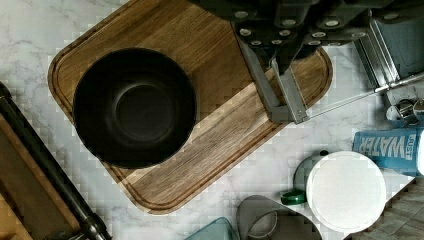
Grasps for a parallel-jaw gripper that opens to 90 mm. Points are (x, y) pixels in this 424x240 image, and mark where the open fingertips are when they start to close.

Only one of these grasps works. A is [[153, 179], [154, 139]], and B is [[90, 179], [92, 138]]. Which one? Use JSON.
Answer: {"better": "A", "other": "finger_hits_object"}

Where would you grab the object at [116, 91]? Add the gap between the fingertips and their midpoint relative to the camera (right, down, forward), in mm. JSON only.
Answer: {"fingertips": [[149, 90], [169, 53]], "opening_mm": 63, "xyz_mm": [-85, -67, 461]}

